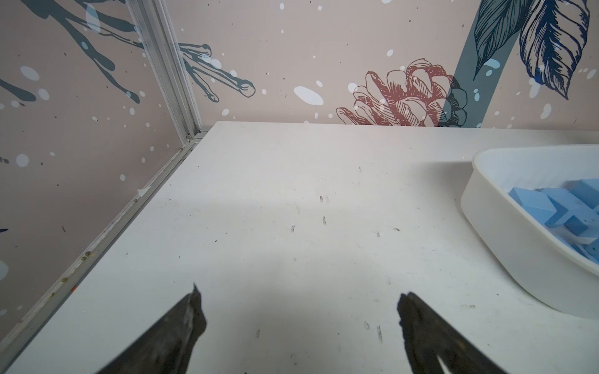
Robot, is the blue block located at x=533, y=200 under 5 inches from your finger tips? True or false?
False
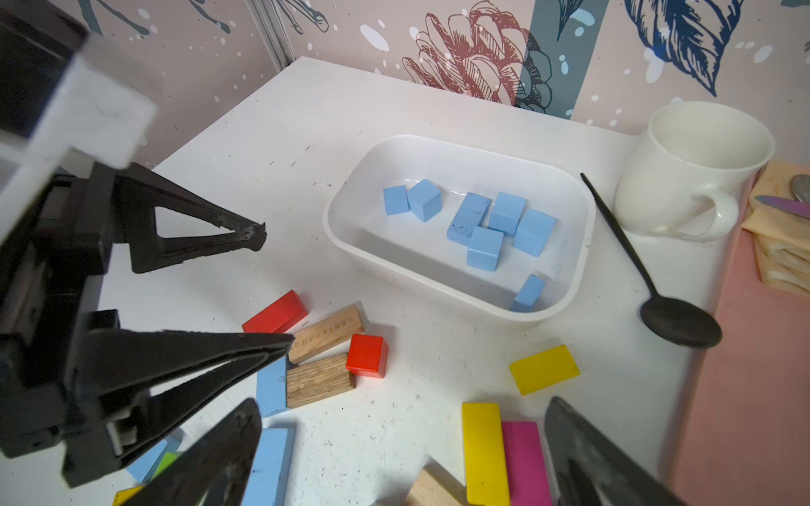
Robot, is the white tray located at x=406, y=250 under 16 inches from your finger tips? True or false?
True
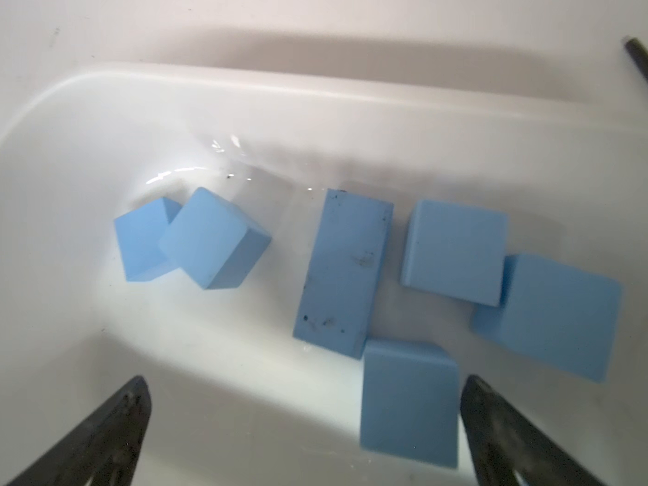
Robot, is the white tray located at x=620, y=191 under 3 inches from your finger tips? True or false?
False
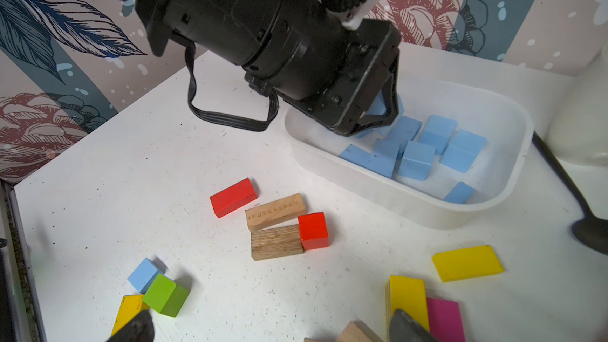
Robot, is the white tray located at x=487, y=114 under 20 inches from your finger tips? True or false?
True
